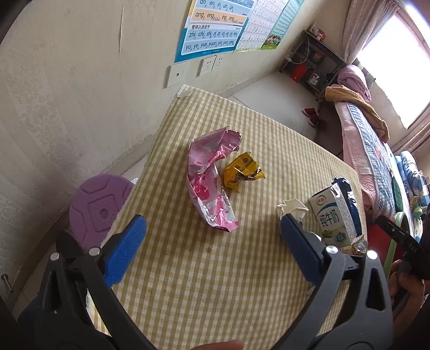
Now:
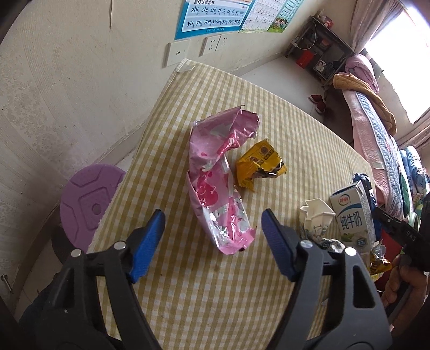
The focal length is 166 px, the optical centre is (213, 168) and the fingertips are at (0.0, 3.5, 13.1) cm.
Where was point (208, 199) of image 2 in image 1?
[202, 195]
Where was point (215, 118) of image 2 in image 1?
[207, 136]
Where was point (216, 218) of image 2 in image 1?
[208, 209]
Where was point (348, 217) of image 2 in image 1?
[326, 215]
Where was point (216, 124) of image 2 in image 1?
[208, 141]
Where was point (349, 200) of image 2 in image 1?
[325, 200]
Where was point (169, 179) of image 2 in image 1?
[173, 182]
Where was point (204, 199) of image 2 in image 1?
[199, 195]
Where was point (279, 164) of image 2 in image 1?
[256, 170]
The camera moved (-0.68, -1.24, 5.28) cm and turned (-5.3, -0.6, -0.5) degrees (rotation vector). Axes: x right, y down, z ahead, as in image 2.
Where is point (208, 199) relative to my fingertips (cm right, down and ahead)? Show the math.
In image 1: (202, 195)
Lens distortion: small
Corrected for the turn = (202, 195) rotated by (5.3, 0.6, 0.5) degrees = (204, 179)
Parallax in y = 179 - 199 = -20 px
Pixels from centre = 179 - 168 = 11 px
Depth = (focal length * move down - pixels from centre * move ahead) / parallax = (166 * (-1.24) - 11 * 5.28) / (-20) = (-205.84 - 58.08) / (-20) = -263.92 / (-20) = 13.2 cm
Right of the camera = (x - centre x) * depth / focal length = (208 - 213) * 13.2 / 166 = -0.4 cm
Down from the camera = (y - centre y) * depth / focal length = (199 - 168) * 13.2 / 166 = 2.5 cm
From the fingertips = (right, down, depth) - fingertips = (-0.4, 2.5, 13.2) - (0.0, 3.5, 13.1) = (-0.4, -1.0, 0.1) cm
If I closed now, would that point be between the fingertips? yes
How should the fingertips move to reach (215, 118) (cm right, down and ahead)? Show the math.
In image 1: (207, 136)
Lens distortion: small
Corrected for the turn = (207, 136) rotated by (5.3, 0.6, 0.5) degrees = (209, 120)
Parallax in x = 209 - 215 = -6 px, too small to triangulate
Depth by eye ~ 15.0 cm
Right of the camera ~ 0.2 cm
Down from the camera ~ -4.7 cm
From the fingertips = (right, down, depth) - fingertips = (0.2, -4.7, 15.0) - (0.0, 3.5, 13.1) = (0.2, -8.2, 1.9) cm
If I closed now, would that point be between the fingertips? no
